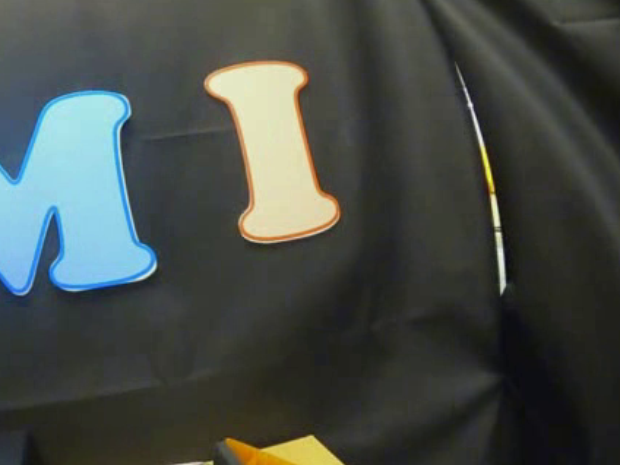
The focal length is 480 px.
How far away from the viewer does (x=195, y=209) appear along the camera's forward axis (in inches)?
26.04

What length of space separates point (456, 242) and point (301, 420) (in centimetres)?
46.5

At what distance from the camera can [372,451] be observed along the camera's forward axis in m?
0.813

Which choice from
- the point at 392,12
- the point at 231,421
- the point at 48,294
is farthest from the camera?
the point at 392,12

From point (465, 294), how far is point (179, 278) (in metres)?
0.574

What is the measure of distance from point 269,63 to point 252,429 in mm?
671

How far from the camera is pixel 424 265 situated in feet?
2.816

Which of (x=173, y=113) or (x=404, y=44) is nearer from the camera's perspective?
(x=173, y=113)

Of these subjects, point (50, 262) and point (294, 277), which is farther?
point (294, 277)

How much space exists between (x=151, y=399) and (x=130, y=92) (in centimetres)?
51.7

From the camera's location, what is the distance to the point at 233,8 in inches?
28.02

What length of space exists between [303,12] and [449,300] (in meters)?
0.639

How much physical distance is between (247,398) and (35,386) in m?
0.332

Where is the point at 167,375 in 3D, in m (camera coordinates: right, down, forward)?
(-0.198, 0.239, 0.638)

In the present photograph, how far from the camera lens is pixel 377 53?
84.1cm

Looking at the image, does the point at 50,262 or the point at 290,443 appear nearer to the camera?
the point at 50,262

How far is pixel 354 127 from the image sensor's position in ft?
2.660

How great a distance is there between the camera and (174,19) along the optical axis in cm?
65.8

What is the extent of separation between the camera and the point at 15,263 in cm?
52.8

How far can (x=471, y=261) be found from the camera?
2.990ft

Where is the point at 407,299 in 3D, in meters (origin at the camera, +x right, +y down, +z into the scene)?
(0.185, 0.128, 0.843)

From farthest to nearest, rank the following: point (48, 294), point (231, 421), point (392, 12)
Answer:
point (392, 12), point (231, 421), point (48, 294)

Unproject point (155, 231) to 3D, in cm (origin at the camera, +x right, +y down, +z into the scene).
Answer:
(-21.6, -0.1, 63.1)
